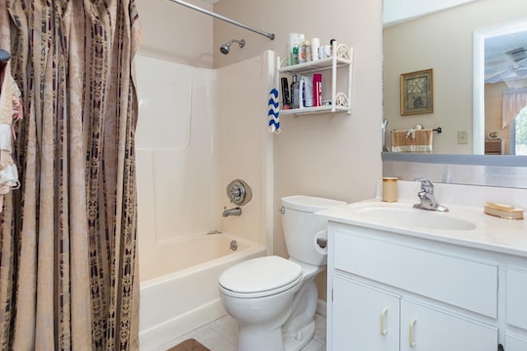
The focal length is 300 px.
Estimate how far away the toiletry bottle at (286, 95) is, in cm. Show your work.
Edges: (284, 76), (287, 109)
Real size ≈ 21.1 cm
Size in pixels = √((287 - 284)² + (109 - 76)²) = 33 px
Distance from the camera = focal length × real size / size in pixels = 300 × 21.1 / 33 = 191.8 cm
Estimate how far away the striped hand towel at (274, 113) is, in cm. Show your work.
Edges: (273, 87), (274, 132)
Real size ≈ 29.6 cm
Size in pixels = √((274 - 273)² + (132 - 87)²) = 45 px
Distance from the camera = focal length × real size / size in pixels = 300 × 29.6 / 45 = 197.3 cm
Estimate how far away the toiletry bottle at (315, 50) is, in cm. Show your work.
Edges: (315, 37), (315, 60)
Real size ≈ 13.7 cm
Size in pixels = 60 - 37 = 23 px
Distance from the camera = focal length × real size / size in pixels = 300 × 13.7 / 23 = 178.7 cm
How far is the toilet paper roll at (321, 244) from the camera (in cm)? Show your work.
Edges: (322, 229), (322, 255)
Real size ≈ 13.6 cm
Size in pixels = 255 - 229 = 26 px
Distance from the camera = focal length × real size / size in pixels = 300 × 13.6 / 26 = 156.9 cm
